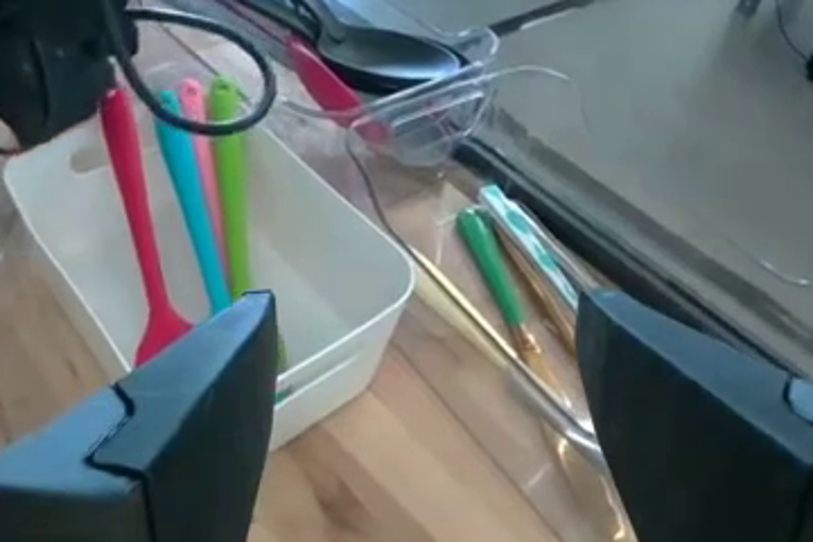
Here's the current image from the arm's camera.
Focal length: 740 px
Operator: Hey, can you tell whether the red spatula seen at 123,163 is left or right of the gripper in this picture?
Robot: left
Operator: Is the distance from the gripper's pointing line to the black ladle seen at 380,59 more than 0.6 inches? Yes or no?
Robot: yes
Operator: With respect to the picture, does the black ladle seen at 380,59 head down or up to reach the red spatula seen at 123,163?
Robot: down
